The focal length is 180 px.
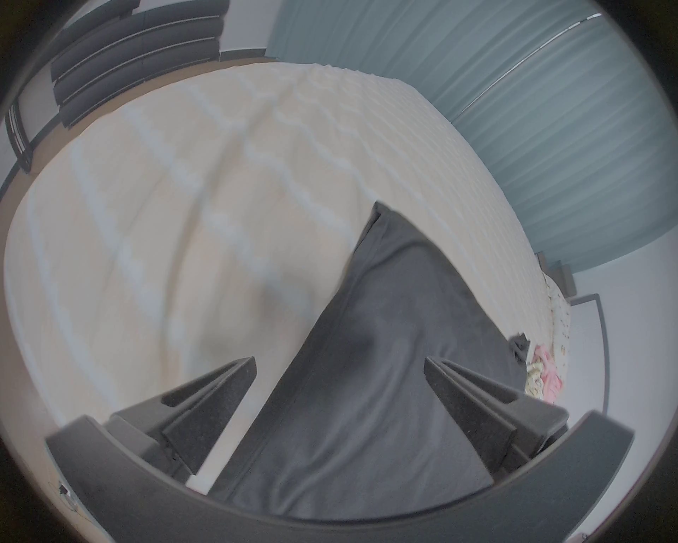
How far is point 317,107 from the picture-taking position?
0.223 m

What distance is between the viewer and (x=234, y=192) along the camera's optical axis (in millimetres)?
133

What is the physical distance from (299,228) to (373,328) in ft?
0.345

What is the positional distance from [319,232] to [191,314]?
11.8 centimetres

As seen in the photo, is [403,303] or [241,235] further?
[403,303]

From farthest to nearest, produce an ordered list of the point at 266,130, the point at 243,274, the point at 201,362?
1. the point at 266,130
2. the point at 243,274
3. the point at 201,362

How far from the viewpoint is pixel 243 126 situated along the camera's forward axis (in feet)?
0.502

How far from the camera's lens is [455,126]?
889 millimetres

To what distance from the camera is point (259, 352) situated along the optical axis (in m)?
0.112

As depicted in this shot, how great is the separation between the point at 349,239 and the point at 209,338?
0.138 metres

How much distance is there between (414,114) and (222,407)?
725mm

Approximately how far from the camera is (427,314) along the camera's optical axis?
0.586 ft

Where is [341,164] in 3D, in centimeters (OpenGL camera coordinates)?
(0.3, 12.9, -20.3)

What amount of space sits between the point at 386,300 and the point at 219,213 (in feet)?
0.516

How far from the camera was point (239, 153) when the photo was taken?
0.473 feet

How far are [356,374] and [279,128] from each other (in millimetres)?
266

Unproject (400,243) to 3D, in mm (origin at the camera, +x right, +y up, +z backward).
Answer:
(64, 29, -185)

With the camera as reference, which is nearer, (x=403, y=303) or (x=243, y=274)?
(x=243, y=274)

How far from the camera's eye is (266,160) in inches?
6.14

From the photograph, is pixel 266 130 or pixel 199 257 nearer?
pixel 199 257

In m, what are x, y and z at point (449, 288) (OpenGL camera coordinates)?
(0.139, -0.021, -0.209)

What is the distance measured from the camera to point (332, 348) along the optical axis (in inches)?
5.14

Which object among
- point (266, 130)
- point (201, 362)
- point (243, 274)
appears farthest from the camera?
point (266, 130)
